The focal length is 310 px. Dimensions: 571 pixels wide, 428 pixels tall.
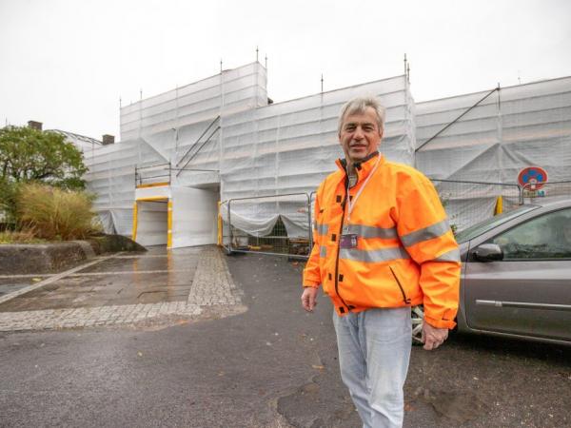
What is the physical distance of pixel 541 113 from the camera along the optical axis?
9324 mm

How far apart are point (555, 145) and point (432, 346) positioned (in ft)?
36.1

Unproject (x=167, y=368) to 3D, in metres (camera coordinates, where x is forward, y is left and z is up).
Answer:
(2.87, 1.07, -1.41)

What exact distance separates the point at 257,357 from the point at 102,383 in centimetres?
134

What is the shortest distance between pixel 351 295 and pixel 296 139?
11.0 m

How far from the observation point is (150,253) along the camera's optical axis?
1200 centimetres

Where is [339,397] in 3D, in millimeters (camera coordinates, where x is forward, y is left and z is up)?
(2377, -408, -1384)

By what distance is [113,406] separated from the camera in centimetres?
232

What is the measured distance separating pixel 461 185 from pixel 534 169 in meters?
2.23

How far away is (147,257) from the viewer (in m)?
10.8

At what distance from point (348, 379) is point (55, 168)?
73.8ft

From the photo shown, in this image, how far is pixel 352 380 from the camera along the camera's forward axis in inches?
64.6

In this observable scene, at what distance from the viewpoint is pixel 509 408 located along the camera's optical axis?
2.21m

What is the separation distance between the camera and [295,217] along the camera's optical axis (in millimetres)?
10865

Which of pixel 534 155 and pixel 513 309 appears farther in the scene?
pixel 534 155

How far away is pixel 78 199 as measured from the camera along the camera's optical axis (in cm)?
1047

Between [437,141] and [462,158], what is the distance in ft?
3.30

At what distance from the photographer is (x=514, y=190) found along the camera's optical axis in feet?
30.2

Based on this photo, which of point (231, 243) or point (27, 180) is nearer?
point (231, 243)

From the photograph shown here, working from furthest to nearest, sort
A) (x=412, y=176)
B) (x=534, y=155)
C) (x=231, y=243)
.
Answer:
(x=231, y=243) → (x=534, y=155) → (x=412, y=176)

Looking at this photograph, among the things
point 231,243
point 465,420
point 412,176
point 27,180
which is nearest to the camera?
point 412,176

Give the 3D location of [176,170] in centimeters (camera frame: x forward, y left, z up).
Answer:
(1500, 518, 207)

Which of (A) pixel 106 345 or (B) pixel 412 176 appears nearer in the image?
(B) pixel 412 176
